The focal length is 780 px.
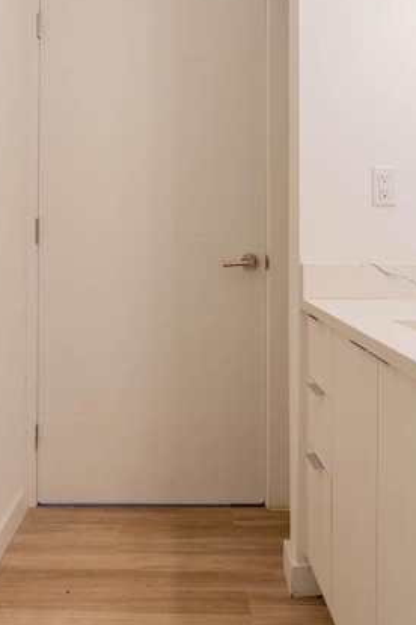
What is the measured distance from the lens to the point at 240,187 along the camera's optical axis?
2.94 metres

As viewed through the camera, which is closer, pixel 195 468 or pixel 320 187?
pixel 320 187

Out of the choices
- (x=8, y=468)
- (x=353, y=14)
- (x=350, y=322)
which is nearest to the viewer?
(x=350, y=322)

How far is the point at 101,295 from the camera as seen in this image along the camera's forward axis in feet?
9.69

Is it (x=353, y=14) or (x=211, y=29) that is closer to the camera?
(x=353, y=14)

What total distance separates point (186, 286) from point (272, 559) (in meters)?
1.01

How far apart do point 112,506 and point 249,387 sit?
69 centimetres

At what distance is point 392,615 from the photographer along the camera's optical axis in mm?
1361

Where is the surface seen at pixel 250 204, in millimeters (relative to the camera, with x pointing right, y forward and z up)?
(162, 2949, 416)

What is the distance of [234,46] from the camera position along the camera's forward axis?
9.47 ft

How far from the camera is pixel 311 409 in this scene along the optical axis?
2136 mm

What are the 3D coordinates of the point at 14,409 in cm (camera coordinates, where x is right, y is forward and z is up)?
(-68, 271, -33)

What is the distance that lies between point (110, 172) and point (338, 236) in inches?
41.1

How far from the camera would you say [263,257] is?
2.96 metres

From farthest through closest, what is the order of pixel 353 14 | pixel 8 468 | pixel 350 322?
pixel 8 468, pixel 353 14, pixel 350 322

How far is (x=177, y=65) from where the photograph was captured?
2881 millimetres

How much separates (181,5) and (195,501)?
189 cm

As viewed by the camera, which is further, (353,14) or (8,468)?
(8,468)

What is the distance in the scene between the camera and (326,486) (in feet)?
6.43

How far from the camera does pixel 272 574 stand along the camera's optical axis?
247 centimetres

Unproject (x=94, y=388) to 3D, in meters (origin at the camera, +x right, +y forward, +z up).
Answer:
(-0.44, 2.99, -0.29)

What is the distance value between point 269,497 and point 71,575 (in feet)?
2.93

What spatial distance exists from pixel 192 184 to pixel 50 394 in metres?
0.96
